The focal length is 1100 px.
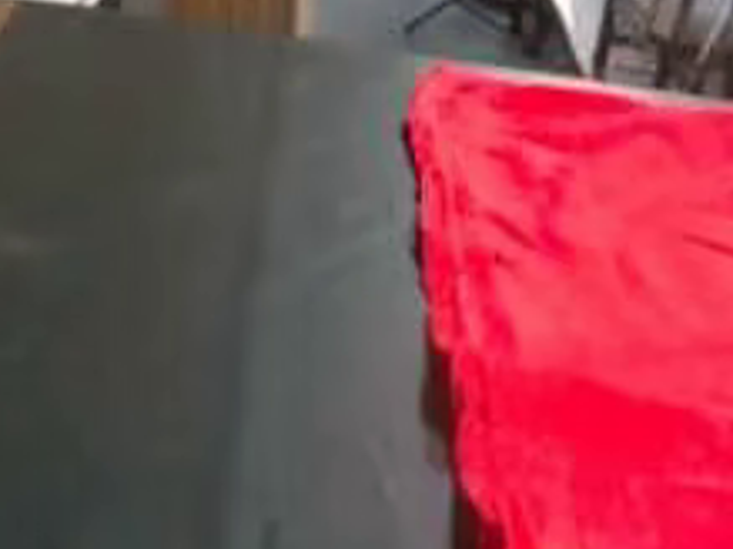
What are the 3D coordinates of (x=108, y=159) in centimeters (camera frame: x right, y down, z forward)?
(-10.2, -4.5, 47.2)

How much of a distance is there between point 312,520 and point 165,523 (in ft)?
0.121

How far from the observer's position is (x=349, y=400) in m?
0.340

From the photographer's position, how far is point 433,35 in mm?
3427

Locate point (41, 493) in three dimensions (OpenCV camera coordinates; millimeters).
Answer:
(-81, 56, 289)

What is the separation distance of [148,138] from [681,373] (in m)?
0.252

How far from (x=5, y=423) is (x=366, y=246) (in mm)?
161

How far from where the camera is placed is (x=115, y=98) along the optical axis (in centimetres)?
53.1

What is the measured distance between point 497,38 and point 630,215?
3.087m

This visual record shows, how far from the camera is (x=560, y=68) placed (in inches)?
129.28

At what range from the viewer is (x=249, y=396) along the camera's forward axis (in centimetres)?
33.6

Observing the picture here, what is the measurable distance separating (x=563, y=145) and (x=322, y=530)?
303 millimetres

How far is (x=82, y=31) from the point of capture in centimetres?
60.1

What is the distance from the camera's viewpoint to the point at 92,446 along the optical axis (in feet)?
1.010

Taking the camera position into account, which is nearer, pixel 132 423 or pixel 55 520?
pixel 55 520

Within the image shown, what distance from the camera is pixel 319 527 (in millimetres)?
287

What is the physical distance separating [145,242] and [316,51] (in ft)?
0.789

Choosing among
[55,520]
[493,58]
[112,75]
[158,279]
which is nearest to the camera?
[55,520]

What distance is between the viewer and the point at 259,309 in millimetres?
381

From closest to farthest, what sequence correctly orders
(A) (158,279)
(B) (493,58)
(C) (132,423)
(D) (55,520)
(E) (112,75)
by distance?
(D) (55,520) < (C) (132,423) < (A) (158,279) < (E) (112,75) < (B) (493,58)

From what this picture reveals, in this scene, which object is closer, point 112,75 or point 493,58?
point 112,75

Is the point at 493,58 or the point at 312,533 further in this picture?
the point at 493,58

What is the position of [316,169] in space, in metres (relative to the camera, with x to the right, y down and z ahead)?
(-0.020, -0.044, 0.487)
